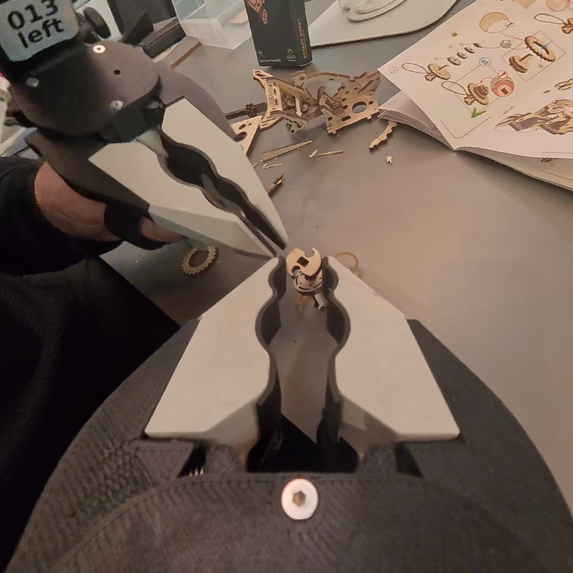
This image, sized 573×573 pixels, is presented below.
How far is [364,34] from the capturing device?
1.216 ft

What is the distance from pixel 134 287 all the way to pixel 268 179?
0.519 ft

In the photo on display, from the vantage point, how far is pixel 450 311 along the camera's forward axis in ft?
0.492

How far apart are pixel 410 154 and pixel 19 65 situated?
0.239 m

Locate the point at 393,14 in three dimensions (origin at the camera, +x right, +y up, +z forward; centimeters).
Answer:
(13.3, 33.3, 36.8)

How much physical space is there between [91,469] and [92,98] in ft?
0.599

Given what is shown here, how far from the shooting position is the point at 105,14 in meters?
4.070

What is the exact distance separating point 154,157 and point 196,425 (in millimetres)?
144

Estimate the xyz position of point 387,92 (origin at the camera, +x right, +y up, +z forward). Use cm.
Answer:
(9.8, 18.5, 28.6)

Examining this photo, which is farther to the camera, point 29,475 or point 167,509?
point 29,475

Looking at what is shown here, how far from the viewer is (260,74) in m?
0.257

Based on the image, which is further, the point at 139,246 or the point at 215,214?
the point at 139,246

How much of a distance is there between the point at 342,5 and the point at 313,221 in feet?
1.383

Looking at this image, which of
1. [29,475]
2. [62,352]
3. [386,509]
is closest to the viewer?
[386,509]

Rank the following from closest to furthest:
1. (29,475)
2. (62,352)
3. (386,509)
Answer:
1. (386,509)
2. (29,475)
3. (62,352)

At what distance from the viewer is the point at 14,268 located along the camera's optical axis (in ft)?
0.902

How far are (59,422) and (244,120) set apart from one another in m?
0.339

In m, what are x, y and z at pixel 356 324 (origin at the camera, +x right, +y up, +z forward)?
(0.022, -0.011, 0.091)

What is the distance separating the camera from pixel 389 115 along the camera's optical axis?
0.249m

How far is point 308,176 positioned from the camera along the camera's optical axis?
26.4 cm

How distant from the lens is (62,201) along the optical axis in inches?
8.16

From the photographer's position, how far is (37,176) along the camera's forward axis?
0.215 meters

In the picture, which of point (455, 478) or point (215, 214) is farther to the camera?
point (215, 214)
